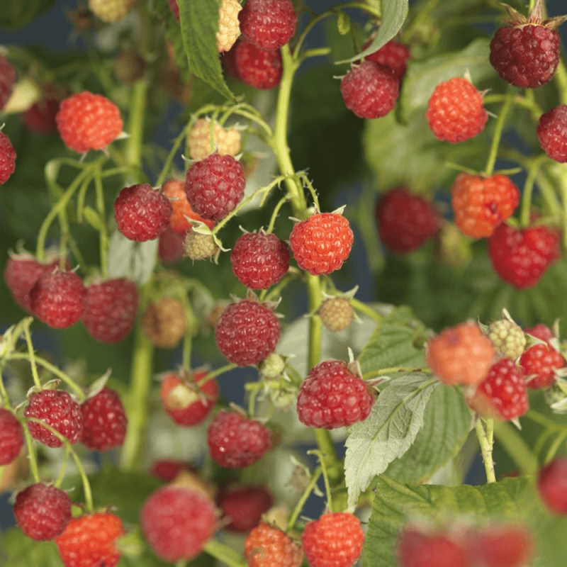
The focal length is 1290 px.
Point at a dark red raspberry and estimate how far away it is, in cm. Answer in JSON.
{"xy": [523, 254], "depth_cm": 44.4}
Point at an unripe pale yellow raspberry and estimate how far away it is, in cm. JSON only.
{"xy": [218, 139], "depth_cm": 37.4}
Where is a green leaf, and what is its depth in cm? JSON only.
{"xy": [385, 430], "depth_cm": 36.2}
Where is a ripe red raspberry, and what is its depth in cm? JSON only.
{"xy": [333, 397], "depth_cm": 34.3}
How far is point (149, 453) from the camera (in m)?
0.542
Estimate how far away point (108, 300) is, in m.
0.419
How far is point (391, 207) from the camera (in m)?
0.533
